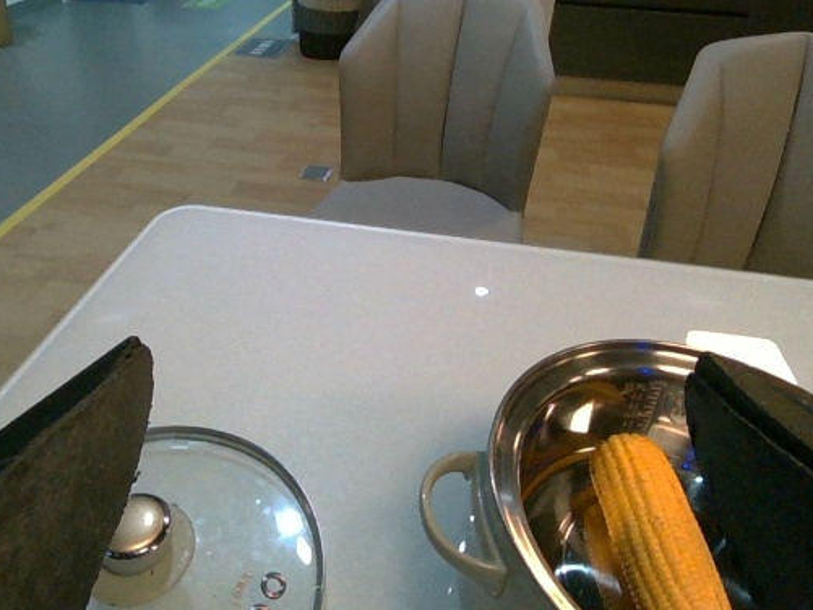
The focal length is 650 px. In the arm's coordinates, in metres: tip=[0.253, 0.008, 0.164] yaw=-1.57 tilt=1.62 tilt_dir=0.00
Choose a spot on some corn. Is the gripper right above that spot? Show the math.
Corn: at (654, 526)
Where the gripper would land: below the picture
Error right in the picture ≈ 0.151 m
Error up in the picture ≈ 0.144 m
Picture right, in the arm's axes = (cos(yaw), sin(yaw)) = (cos(-1.57), sin(-1.57)) = (0.001, -1.000)
Picture up, in the arm's axes = (-sin(yaw), cos(yaw)) = (1.000, 0.001)
Move = error right × picture right + error up × picture up = 0.151 × (0.001, -1.000) + 0.144 × (1.000, 0.001) = (0.144, -0.151) m
Target = tip + move = (0.253, 0.008) + (0.144, -0.151) = (0.397, -0.143) m
Length of the move = √(0.144² + (-0.151)²) = 0.209 m
Lined up (within 0.02 m)? 0.209 ≥ 0.02, so no
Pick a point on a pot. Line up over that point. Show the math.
Pot: at (474, 562)
Where the gripper would land: below the picture
Error right in the picture ≈ 0.060 m
Error up in the picture ≈ 0.139 m
Picture right, in the arm's axes = (cos(yaw), sin(yaw)) = (cos(-1.57), sin(-1.57)) = (0.001, -1.000)
Picture up, in the arm's axes = (-sin(yaw), cos(yaw)) = (1.000, 0.001)
Move = error right × picture right + error up × picture up = 0.060 × (0.001, -1.000) + 0.139 × (1.000, 0.001) = (0.139, -0.060) m
Target = tip + move = (0.253, 0.008) + (0.139, -0.060) = (0.392, -0.052) m
Length of the move = √(0.139² + (-0.060)²) = 0.151 m
Lined up already (within 0.02 m)? 0.151 ≥ 0.02, so no
